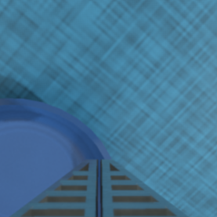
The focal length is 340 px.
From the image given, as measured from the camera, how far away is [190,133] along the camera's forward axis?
7.05 inches

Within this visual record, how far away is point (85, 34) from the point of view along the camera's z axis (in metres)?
0.158

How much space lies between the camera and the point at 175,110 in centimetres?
17.4

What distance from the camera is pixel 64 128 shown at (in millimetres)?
163
